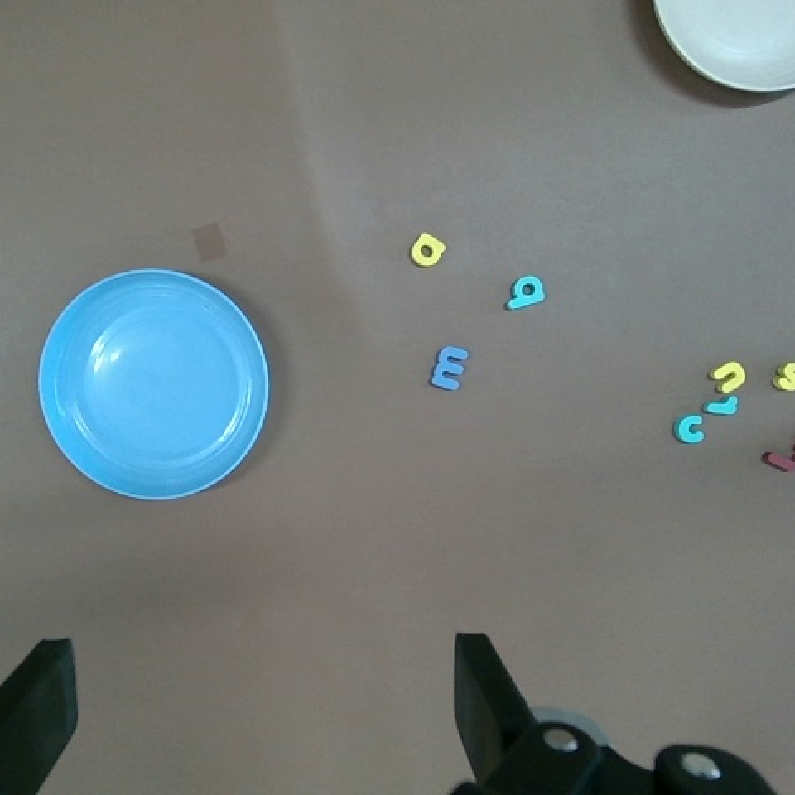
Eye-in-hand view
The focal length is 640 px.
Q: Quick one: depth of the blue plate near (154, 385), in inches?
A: Depth: 22.4 inches.
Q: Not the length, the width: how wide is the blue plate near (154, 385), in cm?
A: That'd be about 20.0 centimetres.
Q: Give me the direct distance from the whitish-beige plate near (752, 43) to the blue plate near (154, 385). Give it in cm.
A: I'd say 58.7 centimetres.
